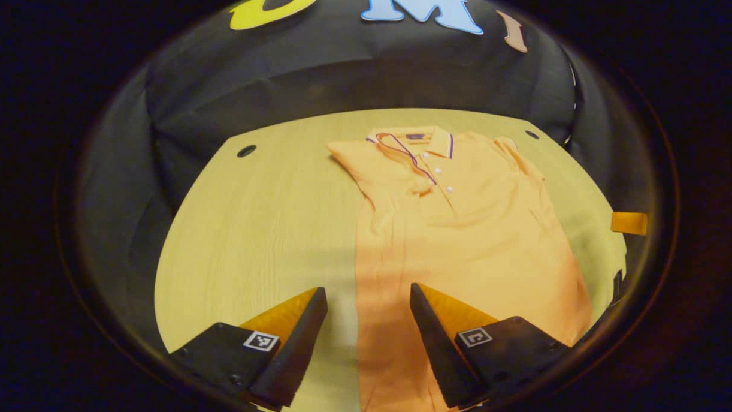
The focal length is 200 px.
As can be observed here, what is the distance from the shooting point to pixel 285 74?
395 millimetres

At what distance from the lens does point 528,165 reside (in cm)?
31.2

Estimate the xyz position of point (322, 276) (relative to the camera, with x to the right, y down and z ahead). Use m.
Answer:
(-0.050, 0.091, 0.203)

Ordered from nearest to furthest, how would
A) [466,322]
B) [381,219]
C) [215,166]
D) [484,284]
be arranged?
[466,322] → [484,284] → [381,219] → [215,166]

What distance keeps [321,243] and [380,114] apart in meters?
0.472

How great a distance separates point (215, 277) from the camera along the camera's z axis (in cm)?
19.4

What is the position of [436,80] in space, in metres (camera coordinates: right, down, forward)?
(0.227, -0.462, 0.464)

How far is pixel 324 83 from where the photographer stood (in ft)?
1.483

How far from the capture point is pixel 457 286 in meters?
0.179

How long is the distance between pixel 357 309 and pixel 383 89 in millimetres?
624

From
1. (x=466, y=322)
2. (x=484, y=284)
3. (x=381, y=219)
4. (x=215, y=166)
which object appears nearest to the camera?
(x=466, y=322)

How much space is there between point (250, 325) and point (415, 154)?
372 millimetres

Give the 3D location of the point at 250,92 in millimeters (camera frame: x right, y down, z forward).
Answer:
(-359, -400, 411)

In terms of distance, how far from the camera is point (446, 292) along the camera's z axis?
0.576 ft

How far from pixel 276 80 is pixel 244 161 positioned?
0.298 metres

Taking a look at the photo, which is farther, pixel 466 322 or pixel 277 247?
pixel 277 247

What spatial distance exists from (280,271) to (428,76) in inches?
26.81

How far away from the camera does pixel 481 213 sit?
24.7 cm

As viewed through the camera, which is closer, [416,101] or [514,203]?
[514,203]

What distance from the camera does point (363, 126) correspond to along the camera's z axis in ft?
1.525

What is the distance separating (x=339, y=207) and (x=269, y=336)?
222 millimetres

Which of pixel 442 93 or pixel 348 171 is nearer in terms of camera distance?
pixel 348 171

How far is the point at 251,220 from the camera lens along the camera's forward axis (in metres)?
0.266
